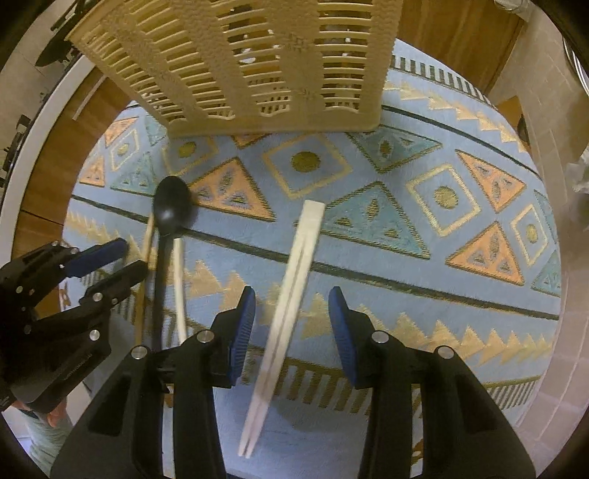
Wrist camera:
1. Please compute the straight-line distance between the spot at (146,130) and the spot at (264,205). Give it in mm.
Roughly 172 millimeters
2. camera-to-spot at (139,129) minus camera-to-spot at (284,351) in mm?
Roughly 58 millimeters
3. Please determine how far apart the spot at (122,150) and the spot at (187,179) are. Give it in mm.
Roughly 124 millimeters
4. How far away does the spot at (122,150) sit from the point where this was shot in mm?
Roughly 187 millimeters
